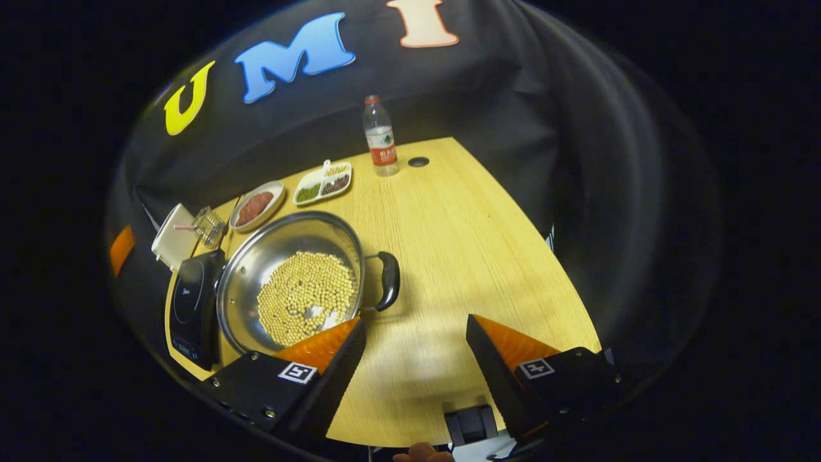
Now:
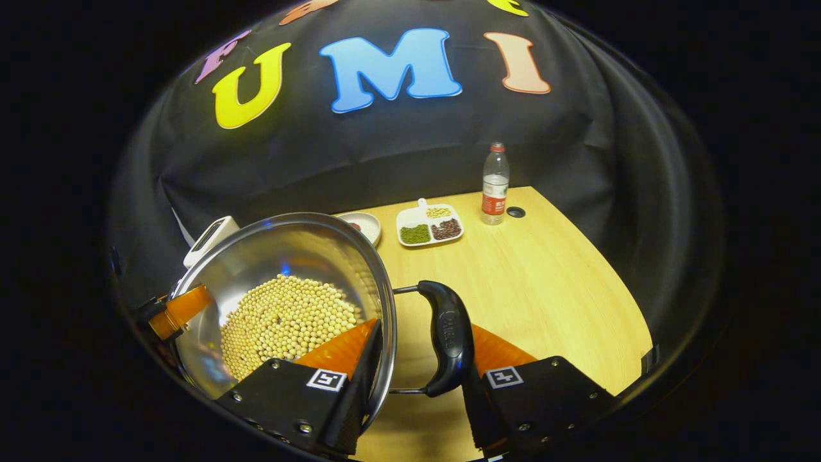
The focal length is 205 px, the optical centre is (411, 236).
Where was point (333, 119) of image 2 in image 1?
[246, 108]
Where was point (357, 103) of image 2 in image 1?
[262, 92]
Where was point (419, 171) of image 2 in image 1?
[322, 137]
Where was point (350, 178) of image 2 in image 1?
[267, 154]
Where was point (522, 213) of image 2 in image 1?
[425, 162]
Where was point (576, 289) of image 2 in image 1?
[462, 242]
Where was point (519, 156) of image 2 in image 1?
[427, 107]
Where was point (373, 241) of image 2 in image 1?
[277, 206]
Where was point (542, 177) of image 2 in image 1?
[464, 127]
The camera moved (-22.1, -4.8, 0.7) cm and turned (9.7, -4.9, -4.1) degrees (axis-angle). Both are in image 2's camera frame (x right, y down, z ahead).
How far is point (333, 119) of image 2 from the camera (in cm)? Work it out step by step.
In image 1: (246, 108)
Lens distortion: too large to triangulate
Estimated depth ≈ 43.8 cm
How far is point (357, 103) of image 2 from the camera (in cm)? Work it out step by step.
In image 1: (262, 92)
Lens distortion: too large to triangulate
Estimated depth ≈ 41.7 cm
